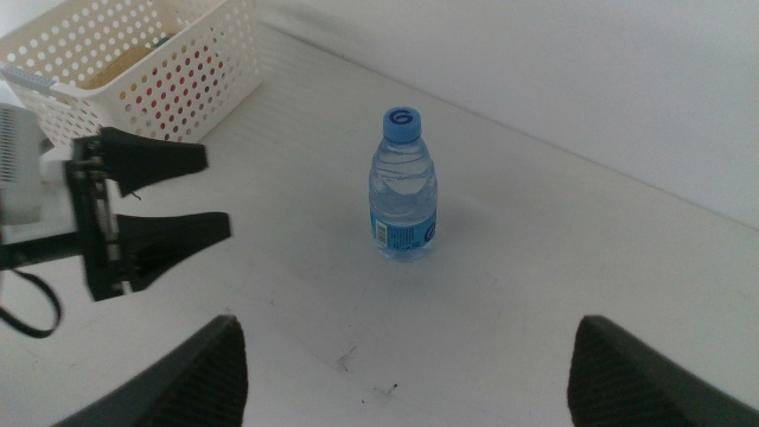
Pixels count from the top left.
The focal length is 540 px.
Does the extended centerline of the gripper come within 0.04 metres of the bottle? nope
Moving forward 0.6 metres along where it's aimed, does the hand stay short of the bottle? nope
